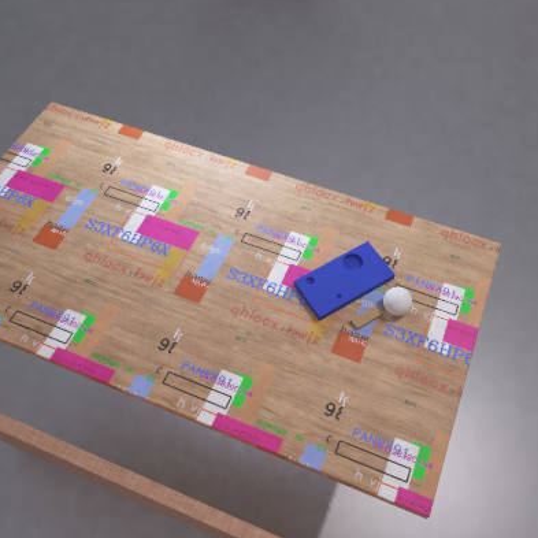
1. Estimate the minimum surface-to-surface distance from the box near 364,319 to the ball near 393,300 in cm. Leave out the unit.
1.0
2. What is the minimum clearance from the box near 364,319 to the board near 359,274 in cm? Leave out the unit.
3.3
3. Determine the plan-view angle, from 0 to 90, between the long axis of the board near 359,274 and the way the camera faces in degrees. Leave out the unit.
65
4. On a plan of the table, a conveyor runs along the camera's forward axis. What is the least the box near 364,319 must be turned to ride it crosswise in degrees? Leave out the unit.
30
